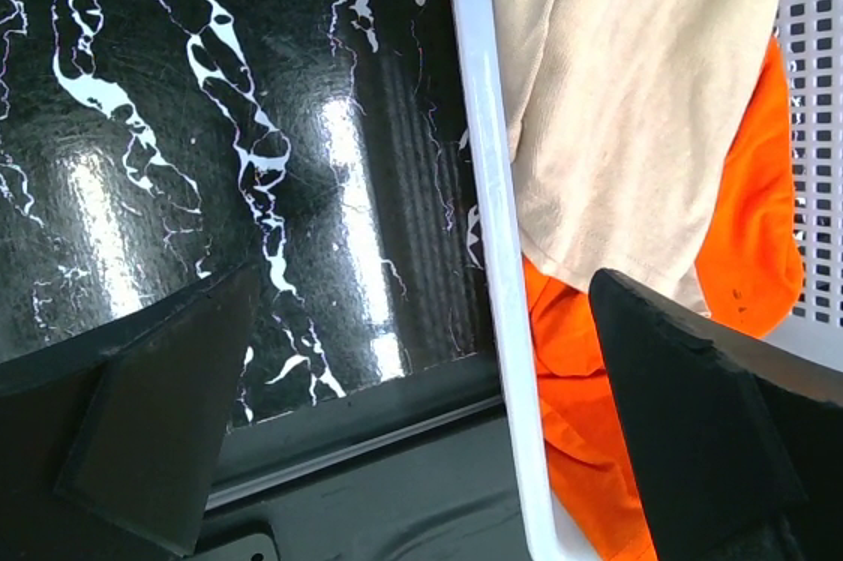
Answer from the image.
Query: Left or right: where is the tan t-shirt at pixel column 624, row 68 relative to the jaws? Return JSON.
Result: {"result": "right"}
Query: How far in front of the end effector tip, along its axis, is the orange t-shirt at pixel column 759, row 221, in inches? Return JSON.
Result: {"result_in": 5.5}
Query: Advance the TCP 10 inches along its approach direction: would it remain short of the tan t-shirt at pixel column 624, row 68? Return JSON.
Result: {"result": false}
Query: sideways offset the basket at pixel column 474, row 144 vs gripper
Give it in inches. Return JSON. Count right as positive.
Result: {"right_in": 0.7}
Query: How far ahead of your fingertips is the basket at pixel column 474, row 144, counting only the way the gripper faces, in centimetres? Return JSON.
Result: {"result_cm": 7.2}
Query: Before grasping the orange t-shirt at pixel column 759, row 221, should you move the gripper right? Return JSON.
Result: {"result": true}
